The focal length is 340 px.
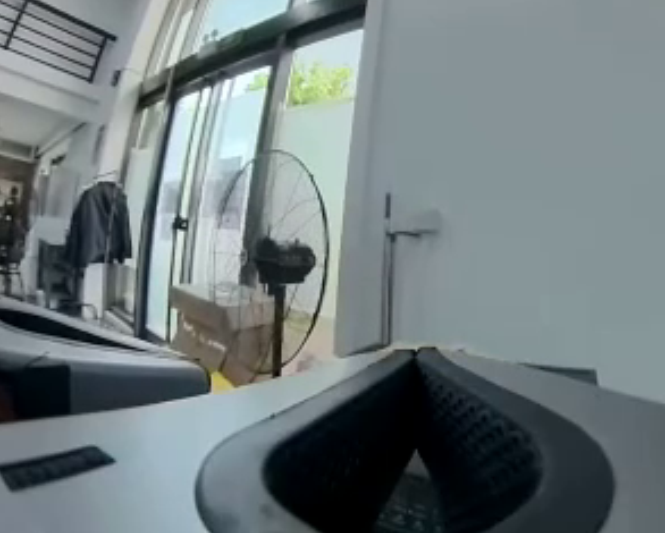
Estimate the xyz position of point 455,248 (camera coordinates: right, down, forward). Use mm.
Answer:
(400, -50, 1098)

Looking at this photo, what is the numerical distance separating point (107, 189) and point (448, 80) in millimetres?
2837

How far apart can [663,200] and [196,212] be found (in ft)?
8.672

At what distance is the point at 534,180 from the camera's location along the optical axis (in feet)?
3.030

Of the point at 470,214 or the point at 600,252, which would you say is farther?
the point at 470,214

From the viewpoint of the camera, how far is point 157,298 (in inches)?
112.02

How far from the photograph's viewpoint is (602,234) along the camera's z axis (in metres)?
0.813

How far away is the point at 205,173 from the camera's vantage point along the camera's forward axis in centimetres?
245.2

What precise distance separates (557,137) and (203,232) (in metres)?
2.231

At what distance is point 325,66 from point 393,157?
3.241 feet

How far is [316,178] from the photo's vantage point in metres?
1.797

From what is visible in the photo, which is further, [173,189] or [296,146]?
[173,189]

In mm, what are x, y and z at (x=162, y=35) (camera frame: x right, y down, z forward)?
(-2031, -2371, 3235)

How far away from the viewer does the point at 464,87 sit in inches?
40.92

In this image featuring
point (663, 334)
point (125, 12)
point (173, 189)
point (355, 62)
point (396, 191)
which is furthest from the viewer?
point (125, 12)

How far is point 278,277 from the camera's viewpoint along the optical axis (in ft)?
4.005

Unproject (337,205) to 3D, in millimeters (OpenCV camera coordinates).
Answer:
(17, -297, 1705)

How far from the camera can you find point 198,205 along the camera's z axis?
2.487m

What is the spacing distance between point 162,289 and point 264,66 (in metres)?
1.851

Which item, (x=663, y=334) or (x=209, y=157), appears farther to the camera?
(x=209, y=157)

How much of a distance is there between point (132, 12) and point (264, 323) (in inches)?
164.32

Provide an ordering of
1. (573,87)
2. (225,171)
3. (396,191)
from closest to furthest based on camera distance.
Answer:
(573,87)
(396,191)
(225,171)

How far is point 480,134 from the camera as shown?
101.9 centimetres
